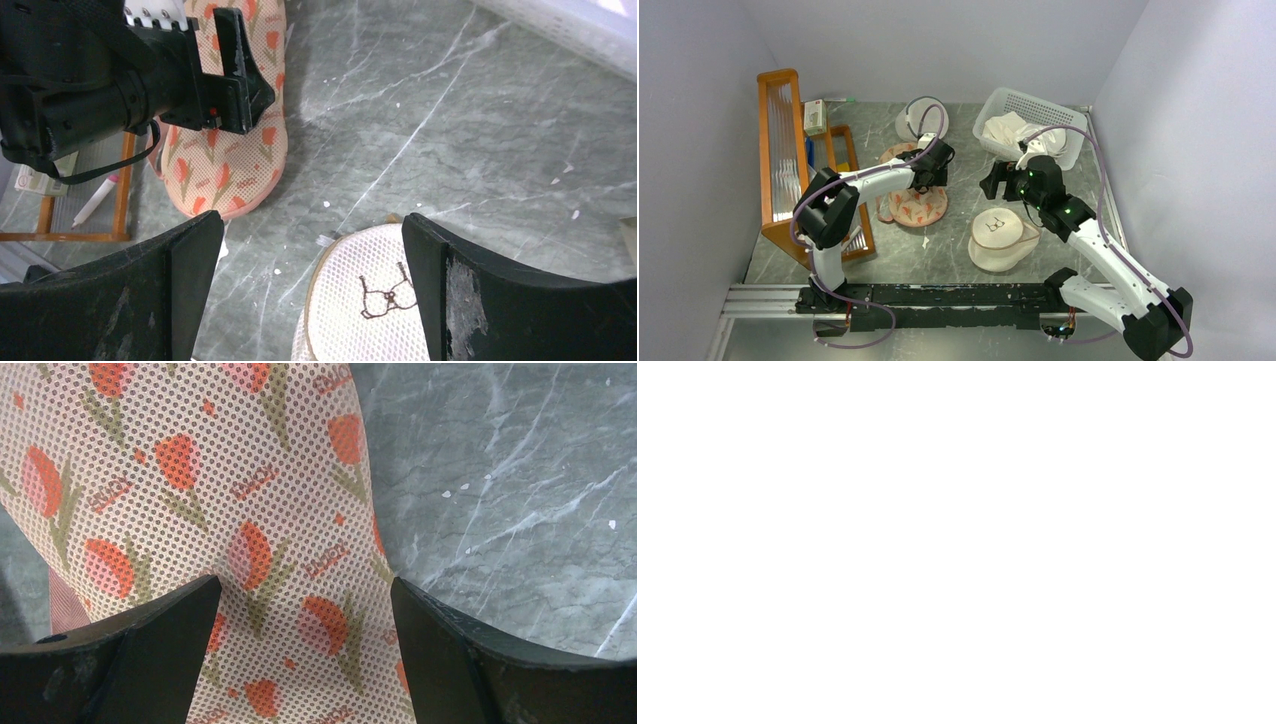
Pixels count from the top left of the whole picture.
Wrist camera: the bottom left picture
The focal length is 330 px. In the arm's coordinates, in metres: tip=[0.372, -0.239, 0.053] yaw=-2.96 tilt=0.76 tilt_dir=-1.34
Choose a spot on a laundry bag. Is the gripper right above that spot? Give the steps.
Laundry bag: at (248, 506)
Spot straight below the gripper: (304, 583)
Gap right in the image ≈ -0.024 m
Gap up in the image ≈ 0.035 m
Image right, in the arm's axes = (cos(yaw), sin(yaw)) = (cos(-2.96), sin(-2.96)) = (-0.984, -0.181)
Image up, in the arm's axes = (-sin(yaw), cos(yaw)) = (0.181, -0.984)
Move = gap right · image right + gap up · image up = -0.024 · (-0.984, -0.181) + 0.035 · (0.181, -0.984) = (0.030, -0.030) m
New position = tip + move = (0.372, -0.239) + (0.030, -0.030) = (0.402, -0.269) m
Length of the move = √(0.030² + (-0.030)²) = 0.042 m
Lined up (within 0.02 m)? 0.042 ≥ 0.02, so no
